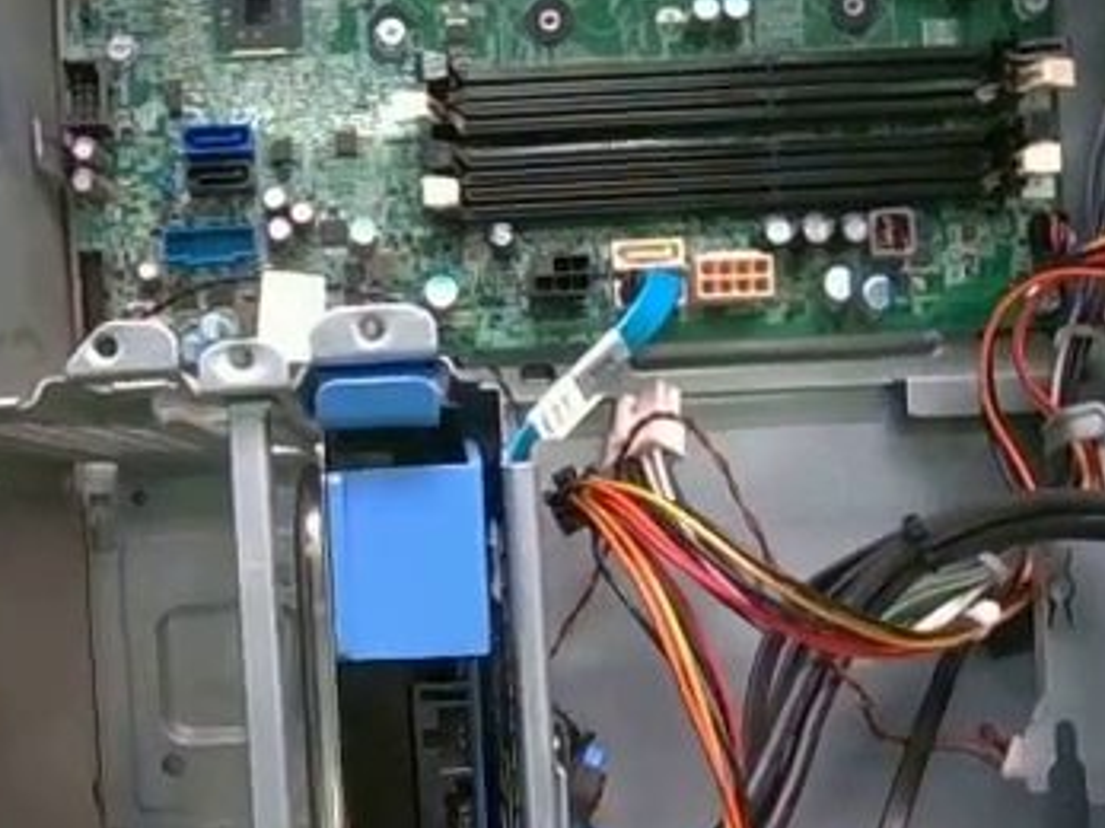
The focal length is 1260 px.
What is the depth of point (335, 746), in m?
0.182
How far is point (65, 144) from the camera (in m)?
0.311
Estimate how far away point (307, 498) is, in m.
0.187
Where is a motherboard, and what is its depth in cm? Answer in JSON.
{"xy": [482, 46], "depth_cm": 31.6}
